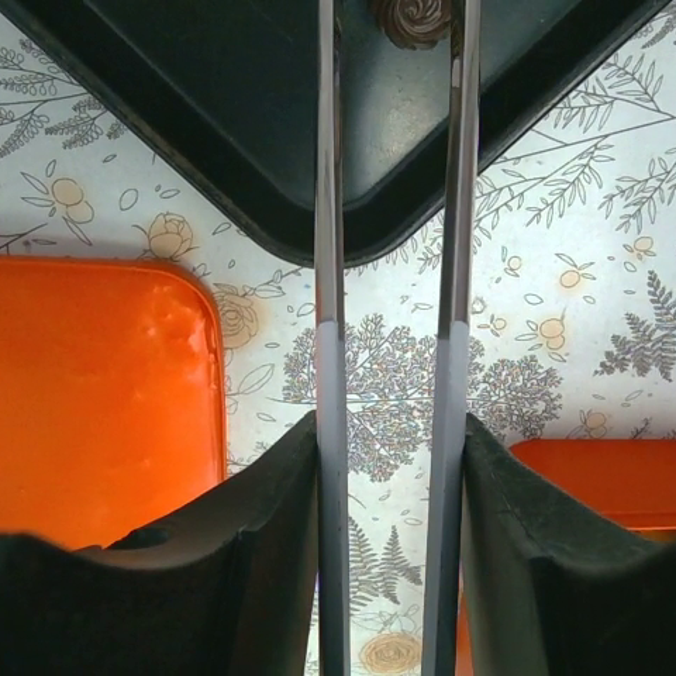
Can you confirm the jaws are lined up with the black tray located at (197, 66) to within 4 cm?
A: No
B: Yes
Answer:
A
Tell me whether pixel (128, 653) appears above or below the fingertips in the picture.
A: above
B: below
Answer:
B
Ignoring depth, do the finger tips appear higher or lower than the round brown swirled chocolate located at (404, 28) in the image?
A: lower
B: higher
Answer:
A
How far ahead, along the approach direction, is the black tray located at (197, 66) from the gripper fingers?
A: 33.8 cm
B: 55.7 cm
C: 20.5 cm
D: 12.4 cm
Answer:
D
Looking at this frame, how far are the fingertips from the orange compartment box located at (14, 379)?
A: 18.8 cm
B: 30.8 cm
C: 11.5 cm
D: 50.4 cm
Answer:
A
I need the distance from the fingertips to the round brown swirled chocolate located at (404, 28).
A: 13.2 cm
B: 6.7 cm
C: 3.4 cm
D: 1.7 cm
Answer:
A
